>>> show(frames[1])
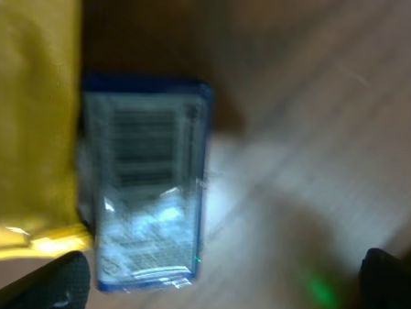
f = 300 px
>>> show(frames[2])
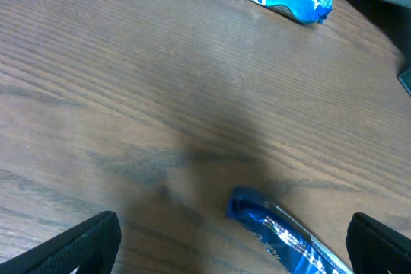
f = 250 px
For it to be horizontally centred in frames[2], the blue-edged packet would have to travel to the left.
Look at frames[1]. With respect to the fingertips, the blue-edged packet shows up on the left side of the frame.
